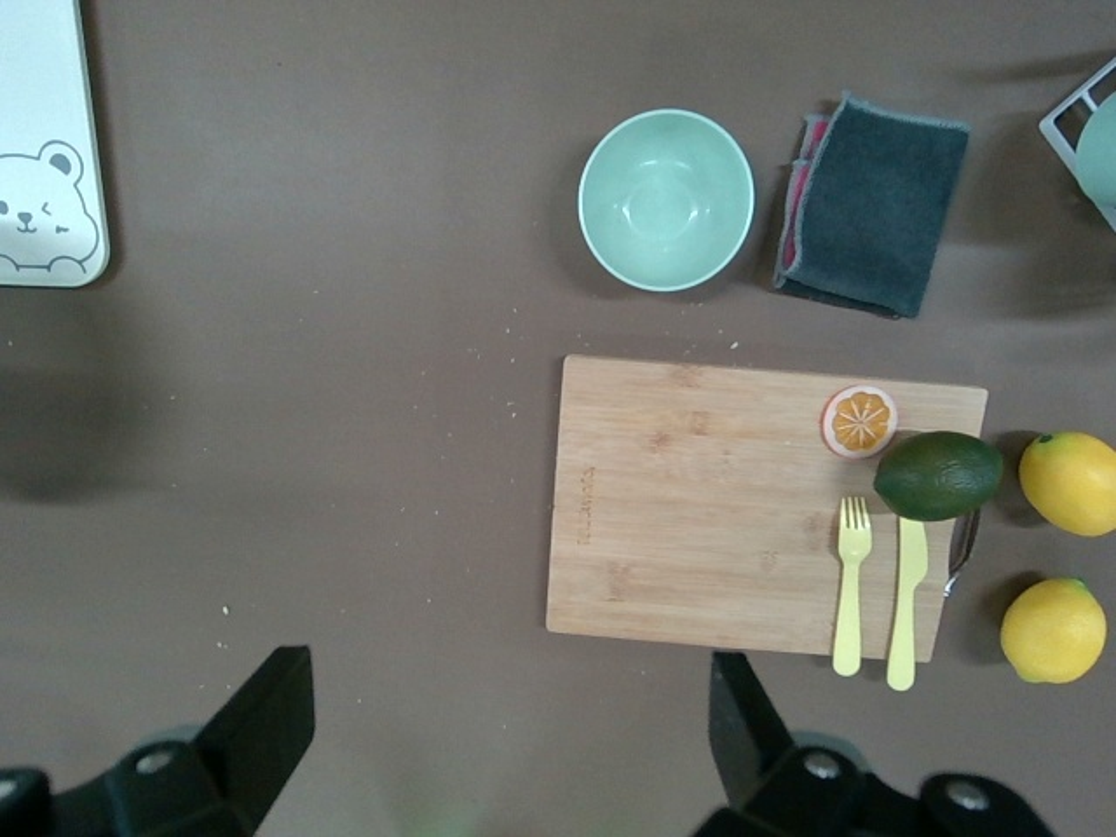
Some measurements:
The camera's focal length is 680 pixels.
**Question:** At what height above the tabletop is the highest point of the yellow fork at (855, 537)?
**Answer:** 2.6 cm

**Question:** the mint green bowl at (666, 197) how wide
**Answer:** 12.0 cm

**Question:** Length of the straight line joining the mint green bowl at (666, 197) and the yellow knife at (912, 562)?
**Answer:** 35.0 cm

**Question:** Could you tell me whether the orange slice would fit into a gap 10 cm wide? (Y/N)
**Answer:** Y

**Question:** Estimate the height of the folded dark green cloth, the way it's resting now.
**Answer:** 4.3 cm

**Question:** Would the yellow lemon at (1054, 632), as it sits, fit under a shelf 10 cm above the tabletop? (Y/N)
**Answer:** Y

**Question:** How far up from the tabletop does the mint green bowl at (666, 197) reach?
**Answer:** 4.8 cm

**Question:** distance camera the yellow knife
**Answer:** 54.3 cm

